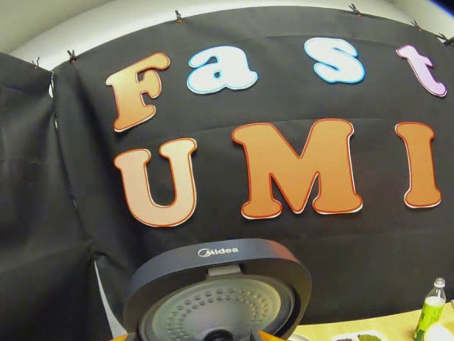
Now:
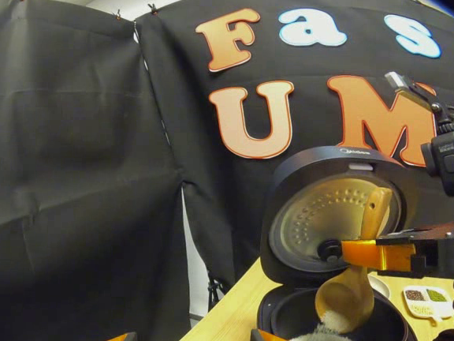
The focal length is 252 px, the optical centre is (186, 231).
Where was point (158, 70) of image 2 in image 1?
[68, 129]
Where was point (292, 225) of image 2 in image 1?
[165, 325]
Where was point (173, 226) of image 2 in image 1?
[89, 298]
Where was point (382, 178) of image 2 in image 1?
[256, 274]
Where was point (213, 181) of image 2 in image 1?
[126, 250]
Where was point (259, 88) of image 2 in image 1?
[162, 149]
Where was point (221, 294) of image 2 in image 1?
out of view
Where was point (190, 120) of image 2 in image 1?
[99, 184]
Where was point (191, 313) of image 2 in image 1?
out of view
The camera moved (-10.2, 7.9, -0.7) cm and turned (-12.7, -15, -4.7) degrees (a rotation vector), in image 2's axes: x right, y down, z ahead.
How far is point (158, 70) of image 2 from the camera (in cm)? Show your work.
In image 1: (68, 129)
Lens distortion: too large to triangulate
Depth by eye ≈ 91.1 cm
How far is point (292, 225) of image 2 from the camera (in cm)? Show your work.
In image 1: (165, 325)
Lens distortion: too large to triangulate
Depth by eye ≈ 33.1 cm
